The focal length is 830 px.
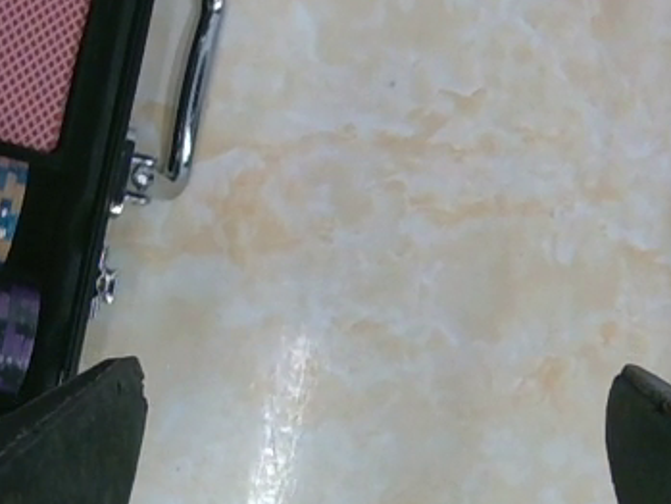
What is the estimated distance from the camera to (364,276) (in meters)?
0.402

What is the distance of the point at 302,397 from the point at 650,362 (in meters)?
0.223

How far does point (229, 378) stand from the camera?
37.2 centimetres

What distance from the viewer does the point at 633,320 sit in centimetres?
47.7

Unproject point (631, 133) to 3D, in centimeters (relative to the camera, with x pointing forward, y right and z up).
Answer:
(48.0, 17.3, 6.9)

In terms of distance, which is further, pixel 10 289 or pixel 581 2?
pixel 581 2

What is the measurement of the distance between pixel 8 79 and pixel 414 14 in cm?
20.0

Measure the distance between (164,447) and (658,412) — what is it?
0.273 m

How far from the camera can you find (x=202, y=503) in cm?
36.4

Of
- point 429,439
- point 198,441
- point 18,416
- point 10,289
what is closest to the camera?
point 18,416

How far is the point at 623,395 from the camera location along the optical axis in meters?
0.138

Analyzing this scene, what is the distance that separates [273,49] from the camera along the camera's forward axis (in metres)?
0.386

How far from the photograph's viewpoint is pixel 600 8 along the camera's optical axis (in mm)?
473

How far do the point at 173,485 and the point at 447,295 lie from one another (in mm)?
162

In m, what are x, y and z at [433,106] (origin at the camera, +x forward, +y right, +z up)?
(0.422, 0.050, 0.073)

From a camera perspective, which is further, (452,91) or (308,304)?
(452,91)

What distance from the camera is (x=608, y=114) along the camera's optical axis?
1.550 ft

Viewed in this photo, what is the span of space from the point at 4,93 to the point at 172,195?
2.90 inches

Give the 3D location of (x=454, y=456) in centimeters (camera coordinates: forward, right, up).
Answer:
(42.1, 6.1, -10.5)

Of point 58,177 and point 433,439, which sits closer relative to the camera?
point 58,177

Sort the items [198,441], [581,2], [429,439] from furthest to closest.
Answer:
[581,2]
[429,439]
[198,441]

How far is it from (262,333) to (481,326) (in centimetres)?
12.1

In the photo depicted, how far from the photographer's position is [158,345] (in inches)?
14.12
